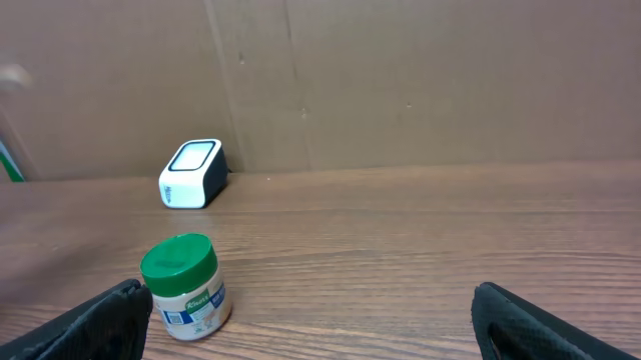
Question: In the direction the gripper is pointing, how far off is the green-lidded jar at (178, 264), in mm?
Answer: Close to 161 millimeters.

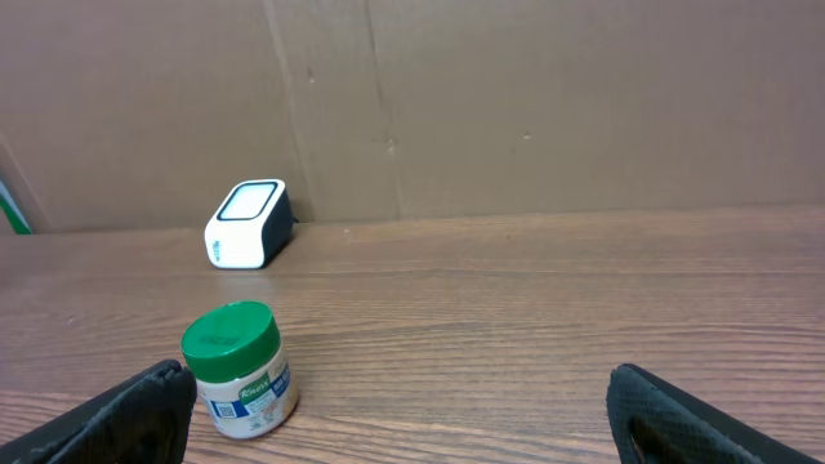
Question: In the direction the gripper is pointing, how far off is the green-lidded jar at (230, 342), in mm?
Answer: Close to 159 millimeters.

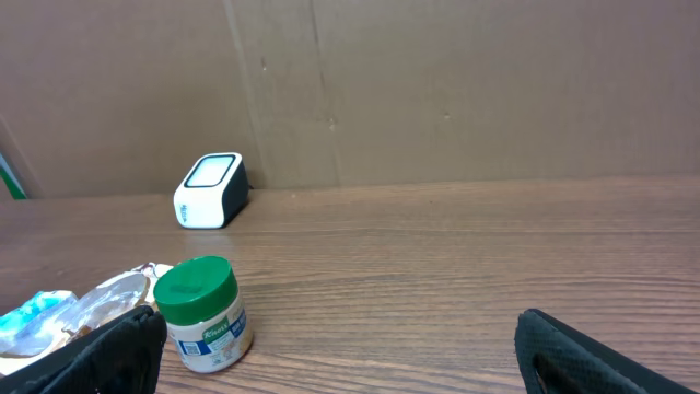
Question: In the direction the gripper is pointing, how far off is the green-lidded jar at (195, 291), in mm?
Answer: Close to 158 millimeters.

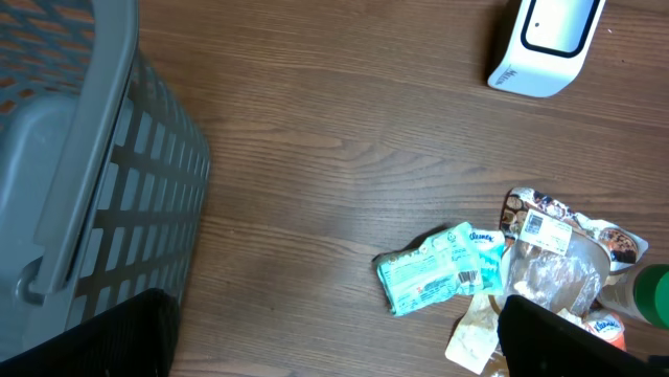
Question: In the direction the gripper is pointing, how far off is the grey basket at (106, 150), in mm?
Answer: Close to 76 millimeters.

